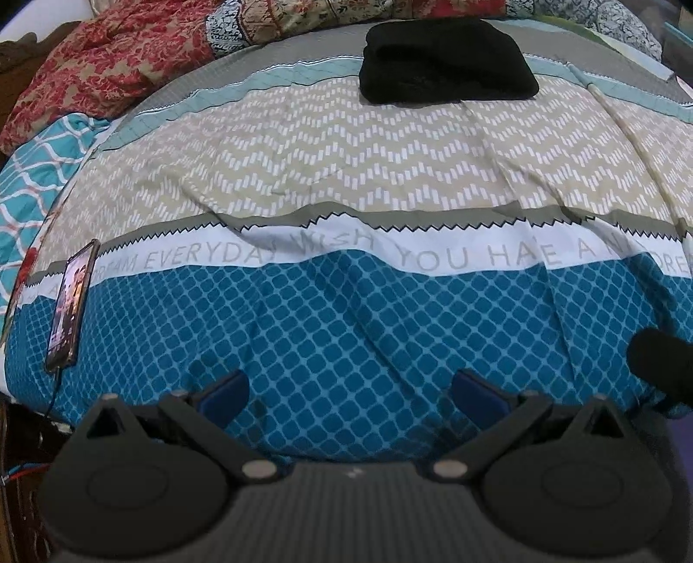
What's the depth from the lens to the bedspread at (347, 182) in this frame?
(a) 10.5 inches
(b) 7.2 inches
(a)

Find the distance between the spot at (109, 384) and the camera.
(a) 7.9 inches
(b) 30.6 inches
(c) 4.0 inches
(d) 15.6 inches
(a)

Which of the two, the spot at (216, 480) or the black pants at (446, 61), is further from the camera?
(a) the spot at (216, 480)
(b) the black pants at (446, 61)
(b)

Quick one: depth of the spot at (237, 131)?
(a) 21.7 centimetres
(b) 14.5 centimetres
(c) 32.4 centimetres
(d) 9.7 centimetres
(c)

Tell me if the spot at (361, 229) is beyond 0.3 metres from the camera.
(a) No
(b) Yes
(a)

